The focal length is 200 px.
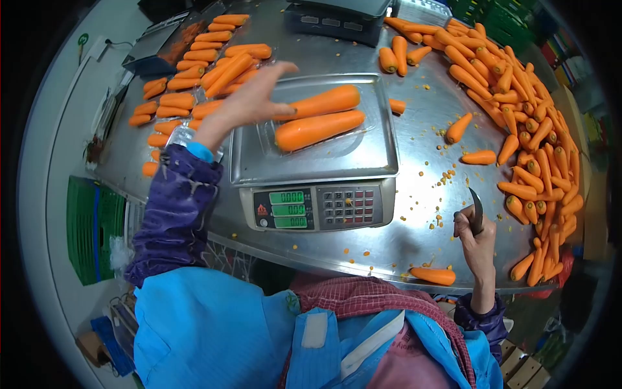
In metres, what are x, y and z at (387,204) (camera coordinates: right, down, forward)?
(0.149, 0.013, 0.408)

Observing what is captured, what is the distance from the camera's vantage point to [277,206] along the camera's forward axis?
0.427 m

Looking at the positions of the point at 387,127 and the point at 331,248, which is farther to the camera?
the point at 331,248

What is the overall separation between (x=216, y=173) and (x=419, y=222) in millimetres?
453

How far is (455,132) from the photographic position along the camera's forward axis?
1.405 feet

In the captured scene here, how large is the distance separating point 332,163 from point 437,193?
301mm

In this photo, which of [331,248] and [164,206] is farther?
[331,248]

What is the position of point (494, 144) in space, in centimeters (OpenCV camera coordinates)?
(59.2, -17.9, 45.1)

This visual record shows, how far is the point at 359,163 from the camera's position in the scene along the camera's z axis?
36.6cm

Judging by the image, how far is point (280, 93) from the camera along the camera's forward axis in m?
0.394

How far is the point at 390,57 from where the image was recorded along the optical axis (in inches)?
17.96

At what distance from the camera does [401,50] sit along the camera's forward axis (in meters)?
0.456

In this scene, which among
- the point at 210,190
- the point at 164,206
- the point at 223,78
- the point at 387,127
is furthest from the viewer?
the point at 223,78

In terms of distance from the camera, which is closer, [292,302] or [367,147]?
[292,302]

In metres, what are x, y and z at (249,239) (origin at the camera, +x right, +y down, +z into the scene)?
(-0.178, 0.109, 0.500)

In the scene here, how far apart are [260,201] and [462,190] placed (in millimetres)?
523

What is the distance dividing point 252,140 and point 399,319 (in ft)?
1.300

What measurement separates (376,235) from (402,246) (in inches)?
3.11

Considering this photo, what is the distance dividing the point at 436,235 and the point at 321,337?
1.389ft

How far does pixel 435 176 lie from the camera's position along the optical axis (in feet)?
1.500

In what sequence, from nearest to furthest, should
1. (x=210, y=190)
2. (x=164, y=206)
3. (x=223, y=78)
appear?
(x=164, y=206), (x=210, y=190), (x=223, y=78)

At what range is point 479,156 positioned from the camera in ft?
1.444

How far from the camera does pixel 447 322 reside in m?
0.182
